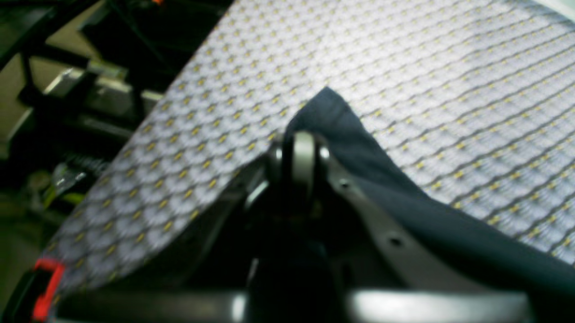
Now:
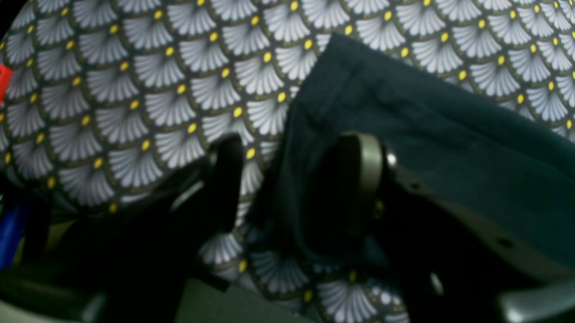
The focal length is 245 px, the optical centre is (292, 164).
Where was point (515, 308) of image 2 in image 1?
on the gripper
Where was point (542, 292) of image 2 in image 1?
on the gripper
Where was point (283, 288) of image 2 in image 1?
out of view
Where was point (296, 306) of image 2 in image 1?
out of view
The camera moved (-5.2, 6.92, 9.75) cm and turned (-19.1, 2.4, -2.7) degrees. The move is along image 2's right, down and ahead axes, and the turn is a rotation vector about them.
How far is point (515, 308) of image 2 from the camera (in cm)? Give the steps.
Same point in image 1: it moves with the camera, so can't triangulate
Depth ≈ 4.2 cm
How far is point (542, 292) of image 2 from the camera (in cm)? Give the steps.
Same point in image 1: it moves with the camera, so can't triangulate
Depth ≈ 4.2 cm
